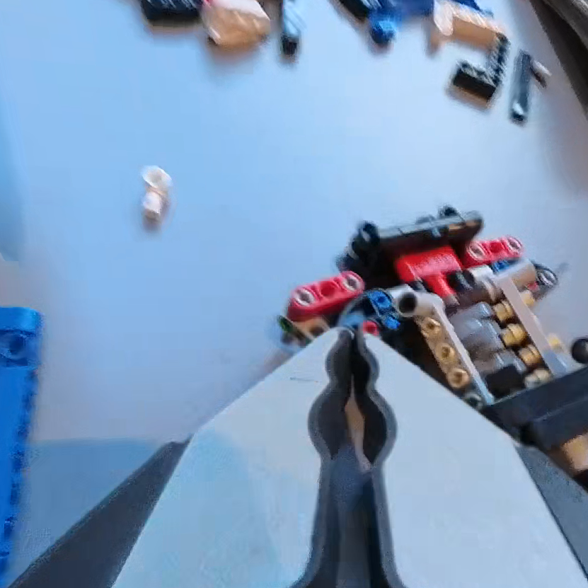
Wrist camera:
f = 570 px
The spot at (209, 294) — depth? Answer: Roughly 19.1 cm.
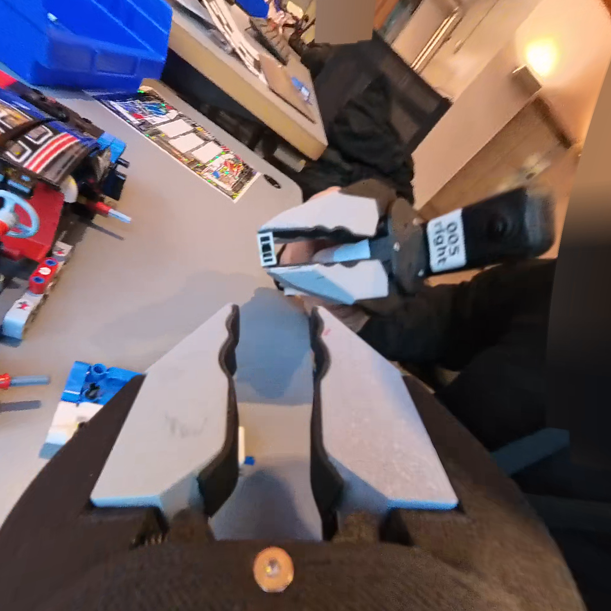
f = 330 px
The spot at (0, 356) — depth? Answer: Roughly 14.7 cm.
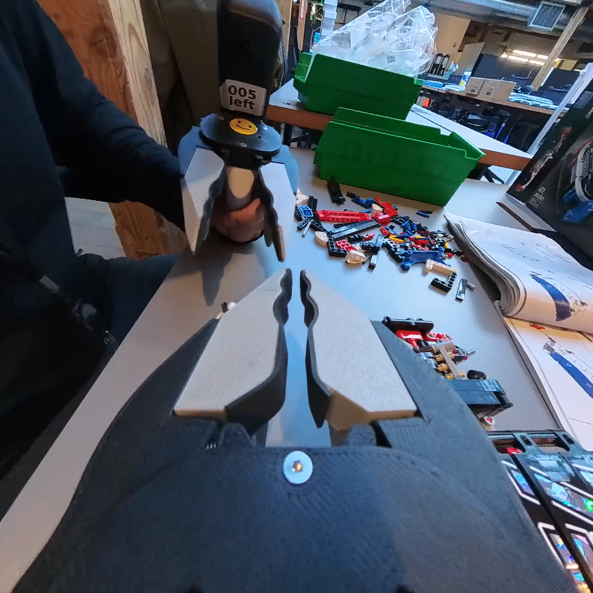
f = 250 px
The spot at (117, 368) — depth? Answer: Roughly 18.3 cm.
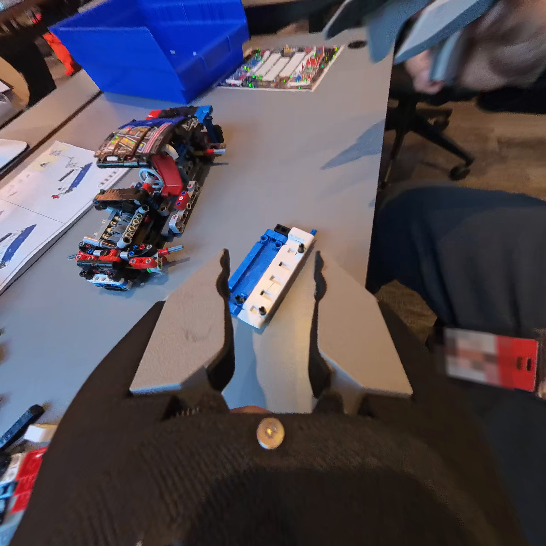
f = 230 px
The spot at (200, 348) — depth? Answer: Roughly 7.3 cm.
